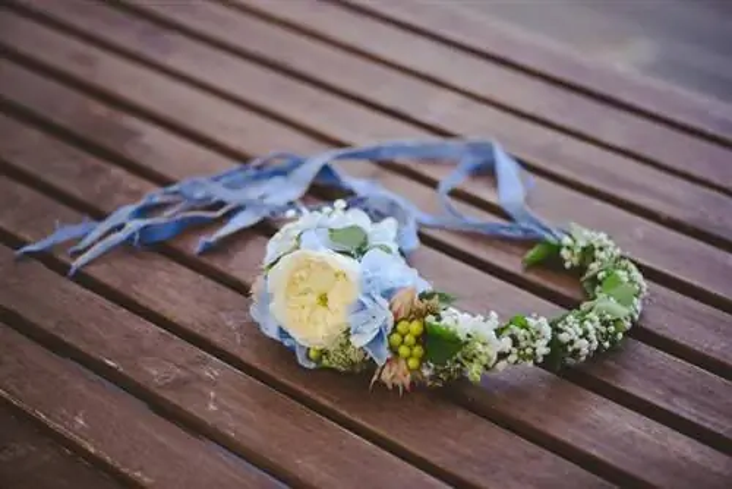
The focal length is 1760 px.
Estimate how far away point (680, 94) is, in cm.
125.2
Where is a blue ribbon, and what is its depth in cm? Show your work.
Location: (290, 188)
Endpoints: (18, 254), (523, 183)
Size in pixels = sqrt((523 - 18)^2 + (254 - 183)^2) = 510 px
Actual size ≈ 33.2 cm
Depth = focal length * actual size / size in pixels = 1760 * 33.2 / 510 = 114.6 cm
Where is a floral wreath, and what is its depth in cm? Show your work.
Location: (369, 268)
Endpoints: (27, 246), (637, 312)
Size in pixels = sqrt((637 - 27)^2 + (312 - 246)^2) = 614 px
Actual size ≈ 35.8 cm
Depth = focal length * actual size / size in pixels = 1760 * 35.8 / 614 = 102.6 cm
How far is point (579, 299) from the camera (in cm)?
108.1
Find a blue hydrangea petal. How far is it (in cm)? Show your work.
Location: (388, 273)
Endpoints: (362, 265), (429, 286)
Size in pixels = sqrt((429 - 362)^2 + (286 - 265)^2) = 70 px
Actual size ≈ 4.1 cm
Depth = focal length * actual size / size in pixels = 1760 * 4.1 / 70 = 103.1 cm
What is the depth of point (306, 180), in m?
1.157
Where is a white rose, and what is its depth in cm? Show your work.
Location: (314, 295)
Endpoints: (306, 346), (321, 251)
Size in pixels = sqrt((321 - 306)^2 + (346 - 251)^2) = 96 px
Actual size ≈ 5.5 cm
Depth = focal length * actual size / size in pixels = 1760 * 5.5 / 96 = 100.8 cm
